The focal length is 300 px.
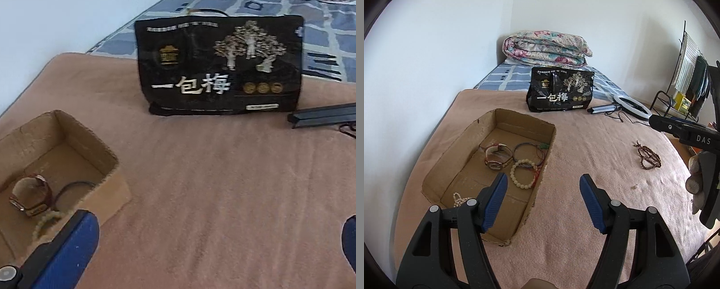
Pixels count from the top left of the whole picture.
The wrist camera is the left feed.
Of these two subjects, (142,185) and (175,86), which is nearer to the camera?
(142,185)

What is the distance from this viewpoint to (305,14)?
771mm

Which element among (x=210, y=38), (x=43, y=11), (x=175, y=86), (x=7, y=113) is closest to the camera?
(x=210, y=38)

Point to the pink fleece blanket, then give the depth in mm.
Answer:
(215, 224), 309 mm

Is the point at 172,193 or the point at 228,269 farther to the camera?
the point at 172,193

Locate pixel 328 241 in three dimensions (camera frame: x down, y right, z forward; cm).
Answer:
(10.6, 15.5, 27.0)

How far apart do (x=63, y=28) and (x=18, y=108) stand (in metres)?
0.233

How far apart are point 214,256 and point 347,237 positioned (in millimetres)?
204

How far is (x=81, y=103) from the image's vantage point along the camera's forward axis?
505 millimetres

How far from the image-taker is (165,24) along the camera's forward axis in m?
0.377

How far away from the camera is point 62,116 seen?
384 mm

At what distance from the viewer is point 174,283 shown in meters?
0.267

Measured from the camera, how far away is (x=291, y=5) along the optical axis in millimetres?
847

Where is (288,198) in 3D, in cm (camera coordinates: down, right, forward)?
(6.4, 12.7, 32.0)

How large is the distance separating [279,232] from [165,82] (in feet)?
0.844

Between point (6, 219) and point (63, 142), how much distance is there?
0.144 metres

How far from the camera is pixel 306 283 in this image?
0.800ft

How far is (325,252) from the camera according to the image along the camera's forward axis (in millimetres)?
263
